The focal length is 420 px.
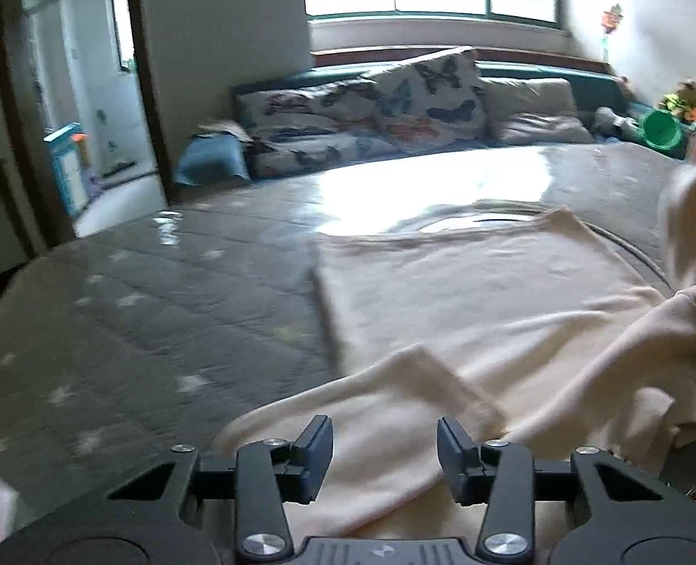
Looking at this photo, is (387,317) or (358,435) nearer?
(358,435)

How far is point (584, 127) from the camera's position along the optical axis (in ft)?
6.61

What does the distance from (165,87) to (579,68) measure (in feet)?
8.44

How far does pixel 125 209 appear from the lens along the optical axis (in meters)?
2.66

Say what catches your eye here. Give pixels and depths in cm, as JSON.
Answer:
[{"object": "counter", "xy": [131, 312], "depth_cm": 34.8}, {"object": "cream garment", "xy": [494, 323], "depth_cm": 28.6}]

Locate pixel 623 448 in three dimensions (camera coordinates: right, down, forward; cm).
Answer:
(14.3, 8.4, 16.8)

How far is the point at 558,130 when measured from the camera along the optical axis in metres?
1.79

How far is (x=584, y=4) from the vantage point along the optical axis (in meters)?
2.22

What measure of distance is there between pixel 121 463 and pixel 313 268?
230mm

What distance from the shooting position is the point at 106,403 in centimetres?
25.5

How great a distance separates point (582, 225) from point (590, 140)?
191.6 cm

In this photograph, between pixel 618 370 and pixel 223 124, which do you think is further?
pixel 223 124

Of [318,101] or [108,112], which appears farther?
[108,112]

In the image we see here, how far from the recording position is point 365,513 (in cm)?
16.1

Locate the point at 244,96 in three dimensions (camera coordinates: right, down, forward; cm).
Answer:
(-47.5, -84.6, 170.4)

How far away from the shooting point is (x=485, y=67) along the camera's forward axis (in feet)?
6.35

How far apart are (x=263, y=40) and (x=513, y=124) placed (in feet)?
4.20

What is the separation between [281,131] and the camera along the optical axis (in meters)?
1.68
